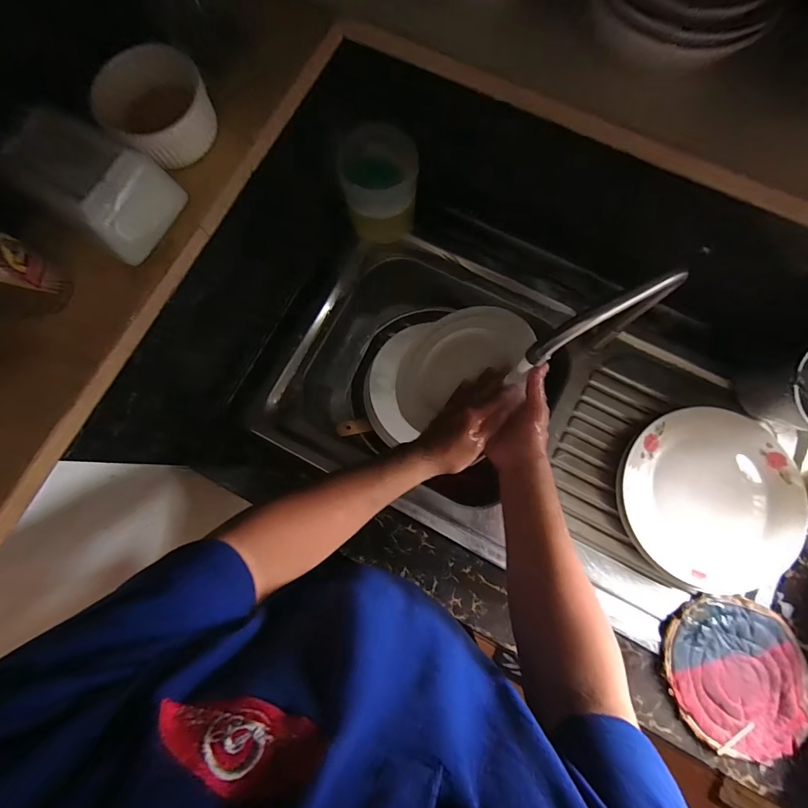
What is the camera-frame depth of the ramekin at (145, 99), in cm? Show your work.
Opposite edges: (103, 66), (214, 140)
Physical size across the line of sight ≈ 8.8 cm
Size in pixels = sqrt((214 - 103)^2 + (140 - 66)^2) = 133 px
Focal length ≈ 380 px
Depth = focal length * physical size / size in pixels = 380 * 8.8 / 133 = 25.1 cm
